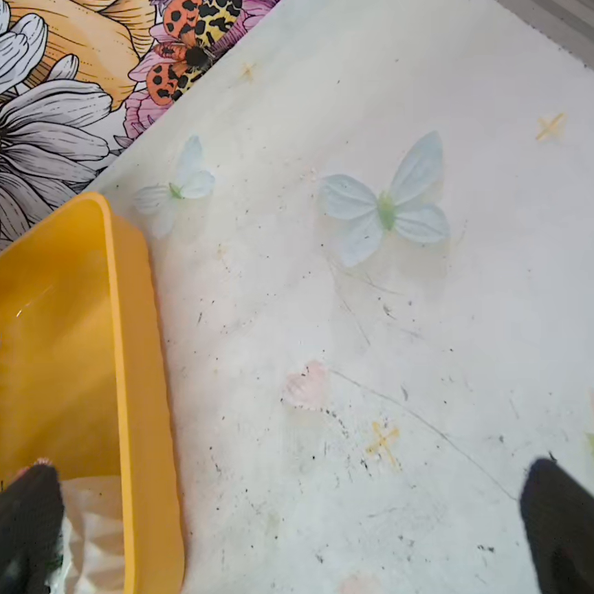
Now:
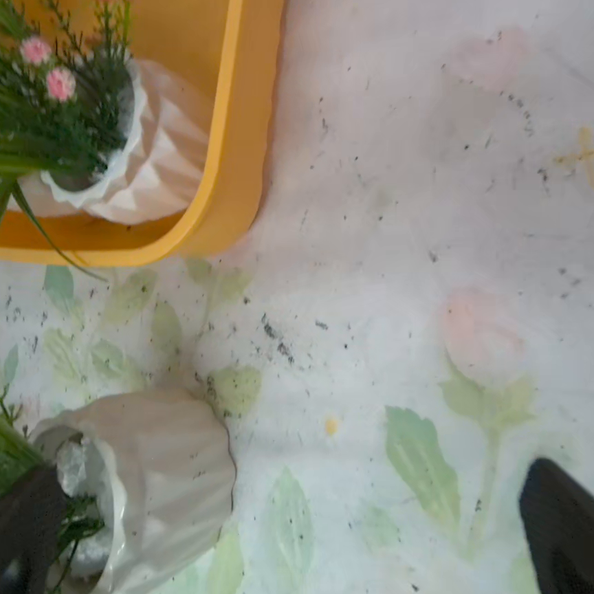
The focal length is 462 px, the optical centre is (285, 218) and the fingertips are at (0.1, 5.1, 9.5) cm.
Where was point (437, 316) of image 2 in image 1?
out of view
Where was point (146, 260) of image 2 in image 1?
out of view
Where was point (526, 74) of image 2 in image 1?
[331, 392]
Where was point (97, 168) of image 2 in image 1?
out of view
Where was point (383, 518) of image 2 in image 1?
out of view
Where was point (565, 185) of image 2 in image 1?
[379, 468]
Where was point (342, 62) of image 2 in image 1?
[217, 414]
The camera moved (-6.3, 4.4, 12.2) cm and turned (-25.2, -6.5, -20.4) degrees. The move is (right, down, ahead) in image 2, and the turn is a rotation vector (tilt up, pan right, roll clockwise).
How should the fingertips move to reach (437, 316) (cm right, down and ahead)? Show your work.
Same point in image 1: out of view, so can't triangulate
Estimated depth ~ 22.5 cm
Right of the camera ~ 7.4 cm
Down from the camera ~ 4.5 cm
Offset = (right, down, depth) - fingertips = (7.4, 4.5, 22.5) - (0.1, 5.1, 9.5) = (7.3, -0.6, 13.0) cm
Between the fingers? no
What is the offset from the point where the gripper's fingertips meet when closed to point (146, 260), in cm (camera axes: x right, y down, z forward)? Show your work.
Same point in image 1: out of view, so can't triangulate
Estimated depth ~ 22.8 cm
Right of the camera ~ -6.9 cm
Down from the camera ~ 1.9 cm
Offset = (right, down, depth) - fingertips = (-6.9, 1.9, 22.8) - (0.1, 5.1, 9.5) = (-7.0, -3.2, 13.3) cm
Between the fingers? no
